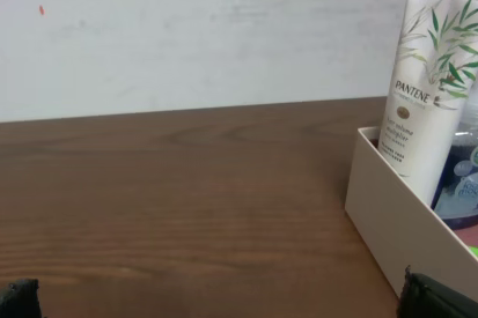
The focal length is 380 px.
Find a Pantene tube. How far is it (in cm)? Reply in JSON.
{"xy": [453, 12], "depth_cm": 23.5}
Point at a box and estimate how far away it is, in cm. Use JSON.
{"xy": [409, 237], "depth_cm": 26.2}
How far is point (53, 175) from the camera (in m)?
0.465
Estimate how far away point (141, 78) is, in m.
0.583
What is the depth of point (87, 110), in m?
0.605
